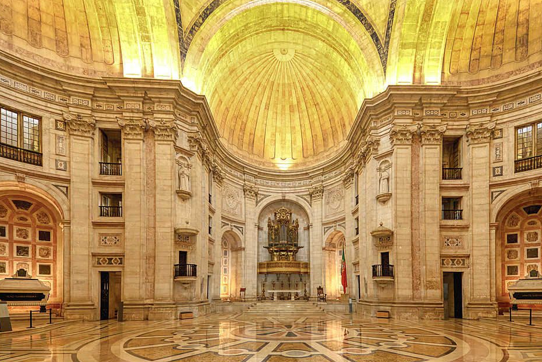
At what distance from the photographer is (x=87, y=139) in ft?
65.2

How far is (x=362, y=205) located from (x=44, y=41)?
1920 centimetres

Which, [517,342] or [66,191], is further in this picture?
[66,191]

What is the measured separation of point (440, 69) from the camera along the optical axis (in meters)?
21.5

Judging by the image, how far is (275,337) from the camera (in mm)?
12115

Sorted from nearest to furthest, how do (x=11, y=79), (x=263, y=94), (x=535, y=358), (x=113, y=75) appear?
1. (x=535, y=358)
2. (x=11, y=79)
3. (x=113, y=75)
4. (x=263, y=94)

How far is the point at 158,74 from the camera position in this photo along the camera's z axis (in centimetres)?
2140

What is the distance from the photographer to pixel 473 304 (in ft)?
62.4

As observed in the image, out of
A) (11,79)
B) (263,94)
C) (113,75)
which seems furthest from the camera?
(263,94)

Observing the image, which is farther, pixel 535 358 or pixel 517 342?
pixel 517 342

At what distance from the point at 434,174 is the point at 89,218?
1763 cm

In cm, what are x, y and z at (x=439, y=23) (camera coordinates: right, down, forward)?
(905, -844, 2084)

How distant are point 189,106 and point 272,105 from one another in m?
12.1

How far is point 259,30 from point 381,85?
8967 mm

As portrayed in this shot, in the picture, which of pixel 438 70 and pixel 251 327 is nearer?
pixel 251 327

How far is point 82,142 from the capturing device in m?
19.7

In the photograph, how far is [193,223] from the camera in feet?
70.5

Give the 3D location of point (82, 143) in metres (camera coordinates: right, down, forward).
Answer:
(-9.44, -1.85, 19.73)

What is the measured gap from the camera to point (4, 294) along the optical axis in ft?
49.0

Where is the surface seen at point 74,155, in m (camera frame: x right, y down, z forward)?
(-9.68, -1.25, 19.46)

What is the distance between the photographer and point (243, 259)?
30.8 metres

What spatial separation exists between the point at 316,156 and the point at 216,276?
1325 centimetres

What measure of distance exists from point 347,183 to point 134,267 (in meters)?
15.6
